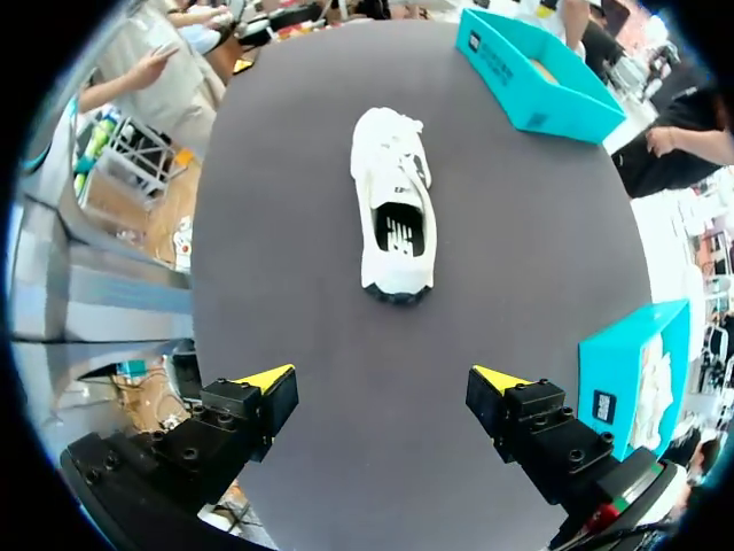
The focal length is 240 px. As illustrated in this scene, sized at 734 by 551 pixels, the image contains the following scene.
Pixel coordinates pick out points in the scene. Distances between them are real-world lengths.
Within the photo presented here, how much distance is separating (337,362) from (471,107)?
513 mm

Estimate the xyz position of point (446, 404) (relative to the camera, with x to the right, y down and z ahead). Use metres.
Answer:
(0.088, 0.171, 0.299)

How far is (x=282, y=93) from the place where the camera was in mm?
379

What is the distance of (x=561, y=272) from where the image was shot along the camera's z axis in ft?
1.05

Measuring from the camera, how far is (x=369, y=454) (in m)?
0.29

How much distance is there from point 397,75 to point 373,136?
0.878 feet

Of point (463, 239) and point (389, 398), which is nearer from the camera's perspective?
point (389, 398)

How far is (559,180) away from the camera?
13.36 inches

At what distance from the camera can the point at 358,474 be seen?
0.931 feet

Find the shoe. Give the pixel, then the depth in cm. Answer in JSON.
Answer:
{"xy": [393, 212], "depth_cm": 25.2}

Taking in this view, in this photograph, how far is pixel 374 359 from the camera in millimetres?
310

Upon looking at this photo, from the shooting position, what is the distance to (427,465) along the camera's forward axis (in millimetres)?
285

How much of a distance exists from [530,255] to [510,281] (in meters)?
0.06

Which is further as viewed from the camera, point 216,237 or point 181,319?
point 181,319

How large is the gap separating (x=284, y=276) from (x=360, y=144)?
0.701 feet

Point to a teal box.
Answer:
(635,367)

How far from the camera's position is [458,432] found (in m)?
0.29

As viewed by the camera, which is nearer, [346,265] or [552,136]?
[346,265]

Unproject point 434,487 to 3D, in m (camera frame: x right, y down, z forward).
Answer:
(0.081, 0.329, 0.278)
